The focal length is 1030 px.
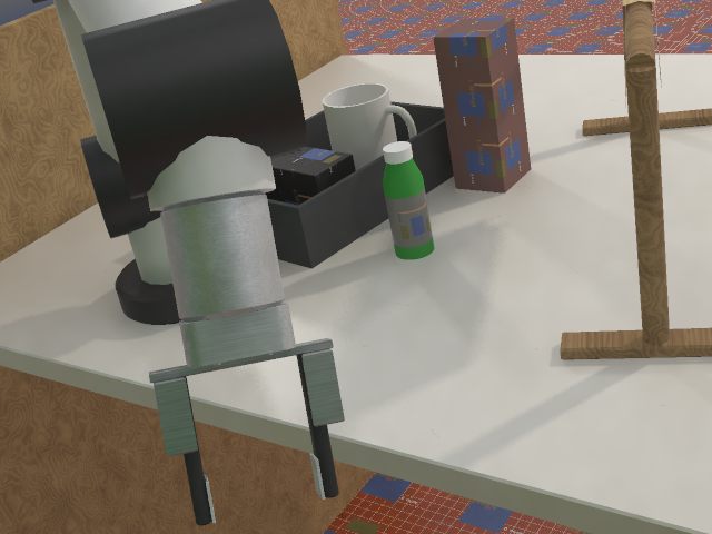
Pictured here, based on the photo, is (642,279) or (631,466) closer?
(631,466)

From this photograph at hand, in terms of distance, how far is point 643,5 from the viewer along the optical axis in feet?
2.94

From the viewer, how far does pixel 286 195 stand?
124.1 centimetres

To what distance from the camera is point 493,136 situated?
120.9 centimetres

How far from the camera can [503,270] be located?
107.2 cm

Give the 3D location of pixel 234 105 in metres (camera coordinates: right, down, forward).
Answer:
(-0.074, -0.099, 0.627)

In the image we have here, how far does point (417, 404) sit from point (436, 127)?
479 mm

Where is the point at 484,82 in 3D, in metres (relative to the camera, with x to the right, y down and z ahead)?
(0.146, -0.209, 1.181)

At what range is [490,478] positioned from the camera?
0.79m

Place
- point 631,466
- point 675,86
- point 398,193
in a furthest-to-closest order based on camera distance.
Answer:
point 675,86 → point 398,193 → point 631,466

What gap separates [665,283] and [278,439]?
1.175ft

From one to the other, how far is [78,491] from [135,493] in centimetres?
12.0

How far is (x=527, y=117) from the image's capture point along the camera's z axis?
1.45 meters

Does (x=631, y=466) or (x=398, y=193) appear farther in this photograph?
(x=398, y=193)

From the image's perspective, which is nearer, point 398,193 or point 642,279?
point 642,279

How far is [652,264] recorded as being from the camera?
0.85 meters

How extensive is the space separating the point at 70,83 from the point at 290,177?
1.292ft

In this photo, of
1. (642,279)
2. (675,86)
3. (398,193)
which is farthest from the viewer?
(675,86)

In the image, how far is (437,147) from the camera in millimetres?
1279

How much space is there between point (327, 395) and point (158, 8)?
0.28 metres

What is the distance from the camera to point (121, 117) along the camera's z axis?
2.007 feet

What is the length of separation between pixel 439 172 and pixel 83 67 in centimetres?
49.0

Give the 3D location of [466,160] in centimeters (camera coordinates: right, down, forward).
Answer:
(13.3, -12.8, 124.7)
